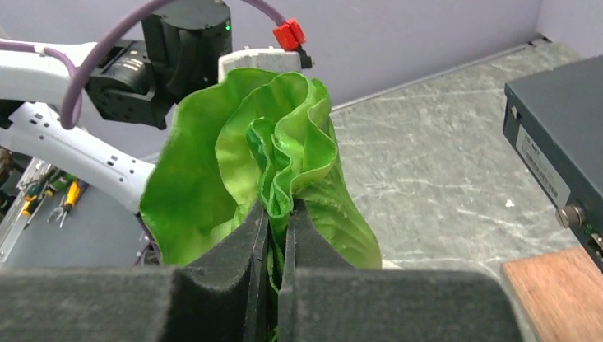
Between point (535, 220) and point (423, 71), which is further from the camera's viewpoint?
point (423, 71)

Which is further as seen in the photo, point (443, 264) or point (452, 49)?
point (452, 49)

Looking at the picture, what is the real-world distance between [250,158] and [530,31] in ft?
2.76

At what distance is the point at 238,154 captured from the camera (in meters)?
0.16

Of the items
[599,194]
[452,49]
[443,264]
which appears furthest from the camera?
[452,49]

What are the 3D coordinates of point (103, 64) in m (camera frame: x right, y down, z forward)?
(-0.188, -0.100, 0.330)

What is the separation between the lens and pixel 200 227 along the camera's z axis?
17.6 centimetres

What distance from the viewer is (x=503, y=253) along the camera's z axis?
1.516 ft

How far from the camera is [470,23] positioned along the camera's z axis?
2.379 ft

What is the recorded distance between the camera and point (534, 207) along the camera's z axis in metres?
0.49

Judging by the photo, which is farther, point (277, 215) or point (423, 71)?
point (423, 71)

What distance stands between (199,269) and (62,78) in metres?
0.36

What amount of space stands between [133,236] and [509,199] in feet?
2.11

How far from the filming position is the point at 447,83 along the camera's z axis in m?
0.71

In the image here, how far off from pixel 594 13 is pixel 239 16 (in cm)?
61.7

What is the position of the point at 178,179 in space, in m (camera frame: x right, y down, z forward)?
(-0.060, 0.004, 0.173)

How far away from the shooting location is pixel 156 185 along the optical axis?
0.561ft

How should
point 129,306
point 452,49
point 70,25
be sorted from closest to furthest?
point 129,306 < point 70,25 < point 452,49

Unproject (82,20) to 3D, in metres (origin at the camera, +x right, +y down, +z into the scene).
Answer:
(-0.394, -0.271, 0.623)

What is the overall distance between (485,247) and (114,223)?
2.185 feet

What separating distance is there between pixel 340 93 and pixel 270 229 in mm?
731

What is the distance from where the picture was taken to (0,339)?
0.096 ft

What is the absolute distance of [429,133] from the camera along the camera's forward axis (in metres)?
0.64
